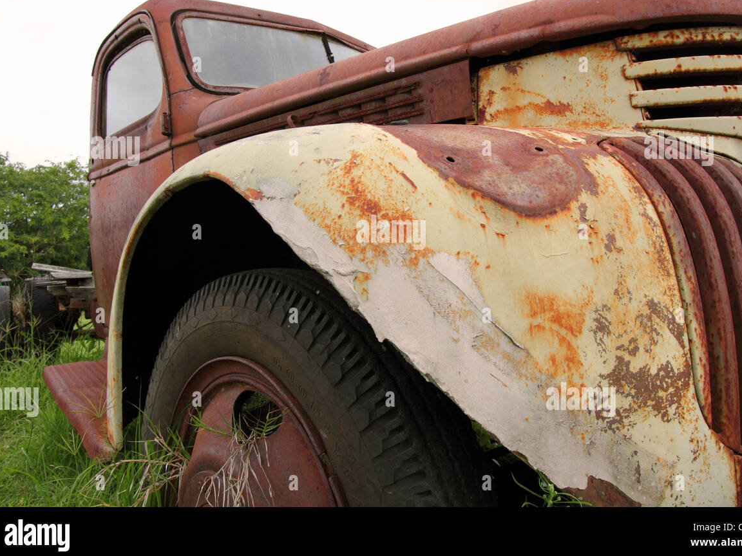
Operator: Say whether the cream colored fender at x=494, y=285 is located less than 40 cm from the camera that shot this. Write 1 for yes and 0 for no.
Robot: 0
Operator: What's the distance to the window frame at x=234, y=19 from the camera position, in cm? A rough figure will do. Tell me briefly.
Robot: Relative to the camera, the window frame at x=234, y=19 sits at a depth of 274 cm.
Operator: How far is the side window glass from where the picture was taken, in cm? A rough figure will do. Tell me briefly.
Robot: The z-distance from the camera to the side window glass is 289 cm.
